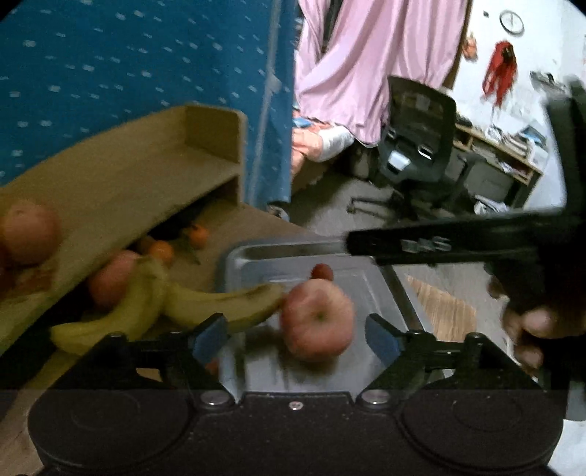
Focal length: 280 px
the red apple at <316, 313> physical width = 5.7 centimetres
